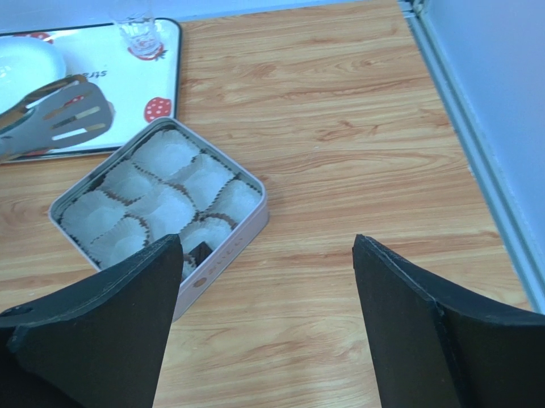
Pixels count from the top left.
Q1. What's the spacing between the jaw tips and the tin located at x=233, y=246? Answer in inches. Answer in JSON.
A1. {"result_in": 9.9}

